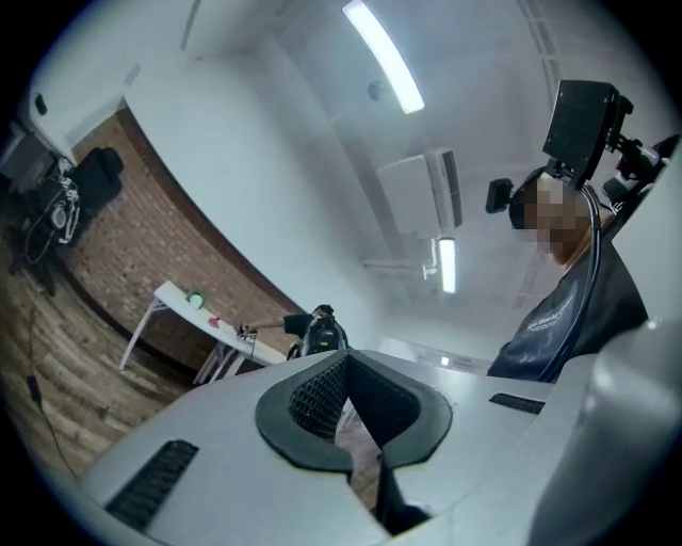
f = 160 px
please estimate depth for the spot at pixel <224, 140>
[A] 66cm [B] 121cm [C] 220cm
B
For this image, determine the depth of the spot at pixel <407, 337>.
[A] 751cm [B] 359cm
B
depth from camera for the spot at pixel <459, 198>
[A] 245cm [B] 145cm
B
Range to the spot at pixel <489, 237>?
[A] 208cm [B] 134cm
A
What is the distance between the camera and the spot at pixel <203, 291>?
[A] 139cm [B] 292cm [C] 66cm
A
Given the spot at pixel <318, 283> and the spot at pixel <449, 239>, return the one closer to the camera.
[A] the spot at pixel <449, 239> [B] the spot at pixel <318, 283>
A
Judging from the image, how far is the spot at pixel <318, 283> from the spot at pixel <224, 140>?
[A] 140cm [B] 219cm
B
